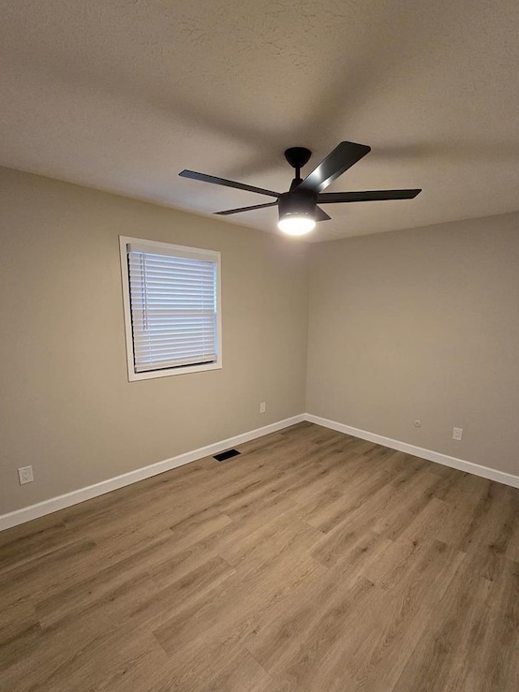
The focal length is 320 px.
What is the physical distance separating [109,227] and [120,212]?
0.16 metres

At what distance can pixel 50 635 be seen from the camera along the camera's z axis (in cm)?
152

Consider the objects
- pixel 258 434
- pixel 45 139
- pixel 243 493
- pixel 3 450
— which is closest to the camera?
pixel 45 139

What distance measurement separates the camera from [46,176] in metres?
2.29

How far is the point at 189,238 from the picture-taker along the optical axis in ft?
10.0

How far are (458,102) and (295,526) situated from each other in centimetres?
256

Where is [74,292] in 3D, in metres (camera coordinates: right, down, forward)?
(-1.38, -0.39, 2.47)

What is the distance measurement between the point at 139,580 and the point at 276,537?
89 centimetres

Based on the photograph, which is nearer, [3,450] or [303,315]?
[3,450]

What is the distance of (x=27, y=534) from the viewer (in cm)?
222

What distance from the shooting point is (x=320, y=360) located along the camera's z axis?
14.0 feet

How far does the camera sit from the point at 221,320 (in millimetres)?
3380

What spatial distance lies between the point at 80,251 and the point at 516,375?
3723 millimetres

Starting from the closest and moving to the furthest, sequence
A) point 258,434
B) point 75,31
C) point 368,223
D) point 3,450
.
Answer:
1. point 75,31
2. point 3,450
3. point 368,223
4. point 258,434

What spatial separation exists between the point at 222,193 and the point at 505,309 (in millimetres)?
2579

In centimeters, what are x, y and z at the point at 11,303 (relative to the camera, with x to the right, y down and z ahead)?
(-165, -27, 221)

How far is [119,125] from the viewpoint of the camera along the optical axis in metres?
1.62

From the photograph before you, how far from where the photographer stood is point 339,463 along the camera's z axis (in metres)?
3.23

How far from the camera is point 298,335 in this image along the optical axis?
4255 millimetres

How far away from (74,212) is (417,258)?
3088mm

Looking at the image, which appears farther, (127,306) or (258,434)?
(258,434)

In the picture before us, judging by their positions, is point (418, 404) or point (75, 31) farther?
point (418, 404)

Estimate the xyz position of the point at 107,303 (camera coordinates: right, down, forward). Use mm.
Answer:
(-1214, -329, 2629)
